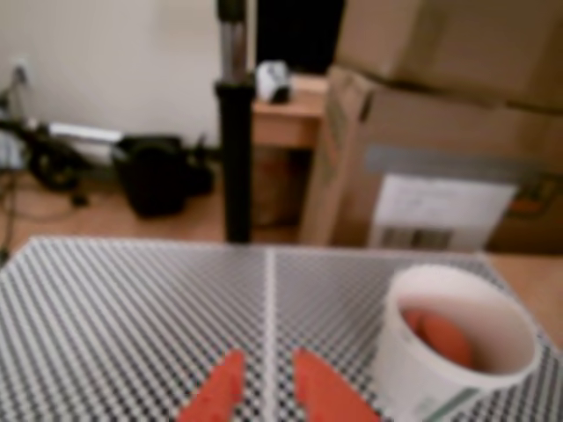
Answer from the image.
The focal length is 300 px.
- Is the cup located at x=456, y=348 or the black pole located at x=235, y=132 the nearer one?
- It's the cup.
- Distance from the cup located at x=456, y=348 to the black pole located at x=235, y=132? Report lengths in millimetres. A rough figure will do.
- It's about 252 mm.
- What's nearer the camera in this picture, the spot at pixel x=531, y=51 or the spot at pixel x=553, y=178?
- That's the spot at pixel x=531, y=51.
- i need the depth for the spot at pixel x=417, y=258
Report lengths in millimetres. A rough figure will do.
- I'd say 366 mm.
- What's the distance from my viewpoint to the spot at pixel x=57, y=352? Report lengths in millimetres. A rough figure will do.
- Roughly 249 mm from the viewpoint.
